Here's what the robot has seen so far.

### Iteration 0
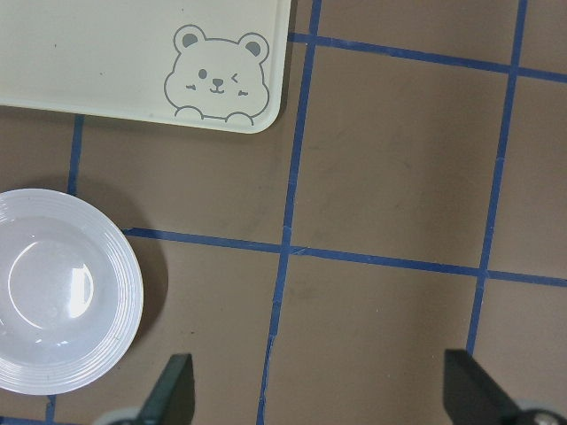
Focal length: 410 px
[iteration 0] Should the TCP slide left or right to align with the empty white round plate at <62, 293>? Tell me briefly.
Left, no doubt.


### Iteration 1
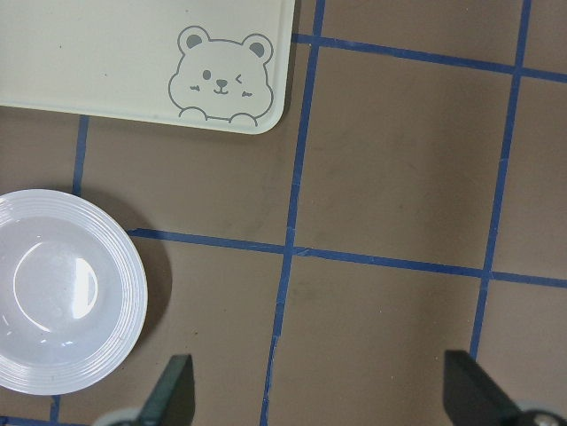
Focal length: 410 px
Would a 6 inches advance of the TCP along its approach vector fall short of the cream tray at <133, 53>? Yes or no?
Yes

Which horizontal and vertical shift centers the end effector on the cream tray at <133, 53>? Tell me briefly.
Correction is 7.1 inches to the left and 8.2 inches up.

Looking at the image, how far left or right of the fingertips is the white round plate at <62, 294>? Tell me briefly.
Close to 10.5 inches to the left.

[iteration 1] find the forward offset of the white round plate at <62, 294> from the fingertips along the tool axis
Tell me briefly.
Close to 12.0 inches.

